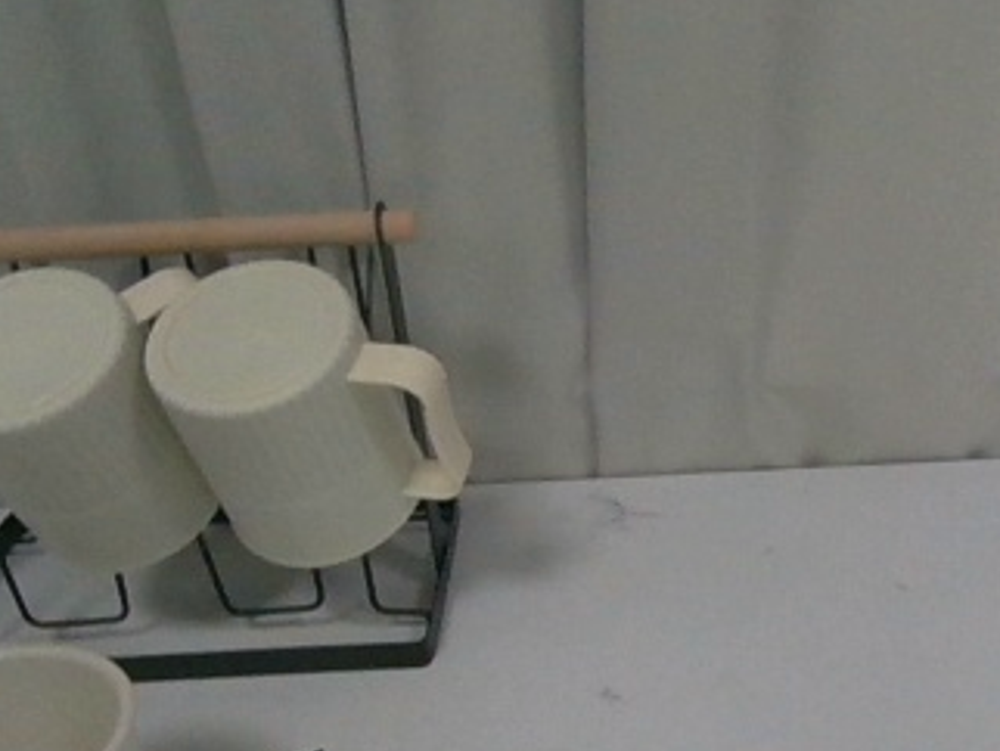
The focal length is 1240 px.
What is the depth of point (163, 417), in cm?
45.5
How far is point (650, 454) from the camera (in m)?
0.64
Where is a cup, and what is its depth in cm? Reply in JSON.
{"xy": [284, 398], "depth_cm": 42.3}
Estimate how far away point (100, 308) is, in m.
0.44
